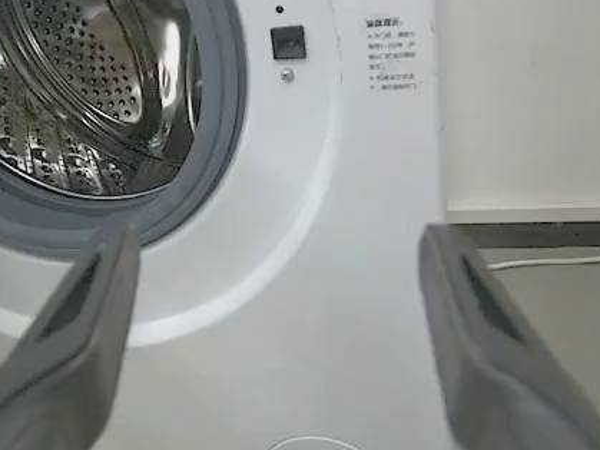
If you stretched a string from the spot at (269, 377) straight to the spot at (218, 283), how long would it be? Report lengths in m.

About 0.090 m

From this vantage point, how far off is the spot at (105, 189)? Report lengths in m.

About 0.606 m

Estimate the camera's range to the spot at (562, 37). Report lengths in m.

About 0.918 m

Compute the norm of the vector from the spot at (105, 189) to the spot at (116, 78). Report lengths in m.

About 0.332 m

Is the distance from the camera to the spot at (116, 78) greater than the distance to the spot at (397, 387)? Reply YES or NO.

YES

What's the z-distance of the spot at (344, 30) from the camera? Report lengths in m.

About 0.429 m

